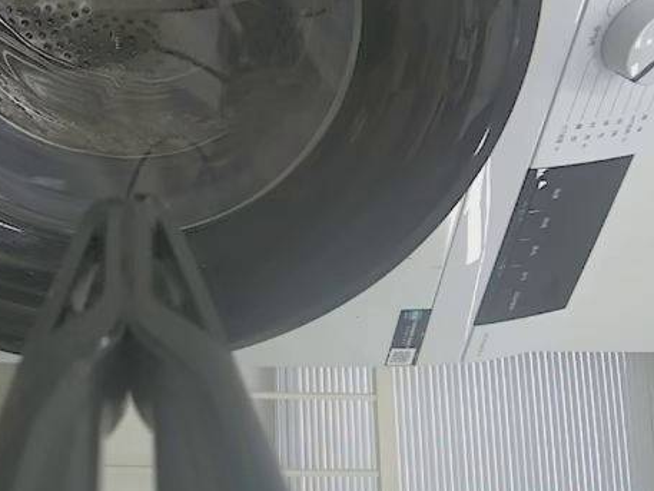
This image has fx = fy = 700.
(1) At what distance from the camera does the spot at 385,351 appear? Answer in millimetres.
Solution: About 633 millimetres
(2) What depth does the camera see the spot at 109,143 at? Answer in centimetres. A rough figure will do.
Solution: About 51 centimetres
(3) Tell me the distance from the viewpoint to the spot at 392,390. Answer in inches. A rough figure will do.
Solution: About 75 inches
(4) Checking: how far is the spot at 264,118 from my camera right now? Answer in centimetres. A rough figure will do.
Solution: About 48 centimetres
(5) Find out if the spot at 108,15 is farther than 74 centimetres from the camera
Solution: No
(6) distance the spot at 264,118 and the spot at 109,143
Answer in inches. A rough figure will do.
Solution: About 5 inches
